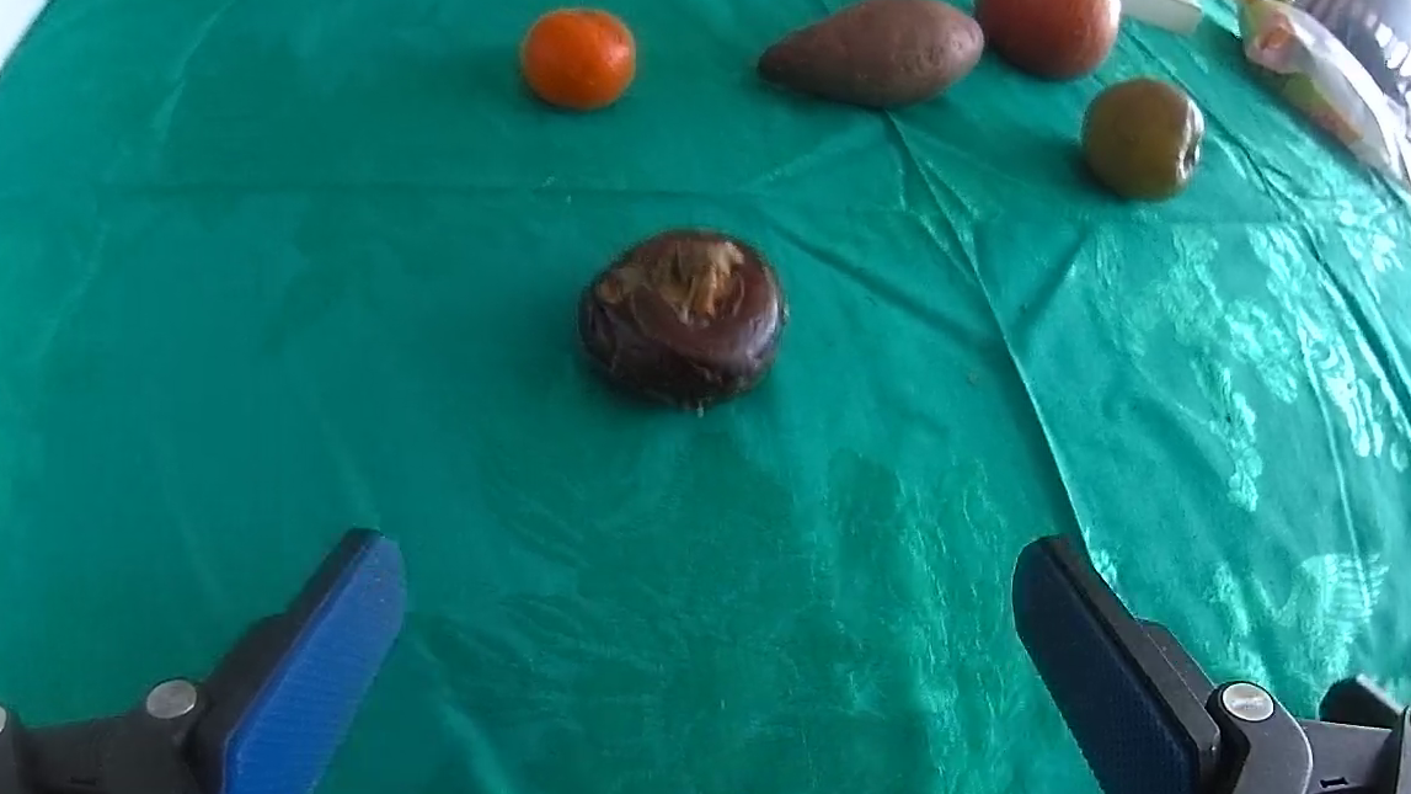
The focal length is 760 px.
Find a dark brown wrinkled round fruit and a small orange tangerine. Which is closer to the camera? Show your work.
Dark brown wrinkled round fruit: at (682, 315), depth ≈ 15.1 cm
Small orange tangerine: at (577, 57), depth ≈ 20.0 cm
Comparison: 15.1 < 20.0
Closer: dark brown wrinkled round fruit
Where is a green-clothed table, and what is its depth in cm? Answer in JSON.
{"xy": [839, 740], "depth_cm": 12.4}
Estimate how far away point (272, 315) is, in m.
0.15
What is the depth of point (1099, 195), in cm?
25.4
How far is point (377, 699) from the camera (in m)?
0.11
